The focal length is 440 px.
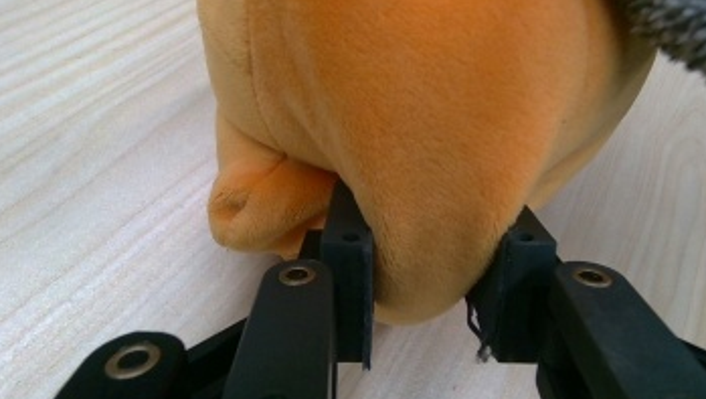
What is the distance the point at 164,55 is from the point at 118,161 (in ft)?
0.181

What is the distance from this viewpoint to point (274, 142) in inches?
3.73

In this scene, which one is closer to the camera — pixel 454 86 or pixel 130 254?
pixel 454 86

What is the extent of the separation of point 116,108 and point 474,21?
0.140 metres

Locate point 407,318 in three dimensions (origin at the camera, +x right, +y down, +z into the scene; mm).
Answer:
(11, 24, 90)

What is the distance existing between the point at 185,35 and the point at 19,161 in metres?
0.082

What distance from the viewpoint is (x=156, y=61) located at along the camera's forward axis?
0.180 meters

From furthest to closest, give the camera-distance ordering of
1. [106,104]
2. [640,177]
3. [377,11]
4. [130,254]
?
[640,177], [106,104], [130,254], [377,11]

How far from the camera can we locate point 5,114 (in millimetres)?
154

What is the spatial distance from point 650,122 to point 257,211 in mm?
229

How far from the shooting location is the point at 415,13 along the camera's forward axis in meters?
0.068

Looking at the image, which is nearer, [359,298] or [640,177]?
[359,298]

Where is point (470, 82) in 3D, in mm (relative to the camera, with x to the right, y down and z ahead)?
(21, -21, 78)

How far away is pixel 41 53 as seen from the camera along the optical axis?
0.171 meters

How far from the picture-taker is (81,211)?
0.461 ft

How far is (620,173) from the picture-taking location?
201mm

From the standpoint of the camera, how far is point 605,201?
0.619 ft
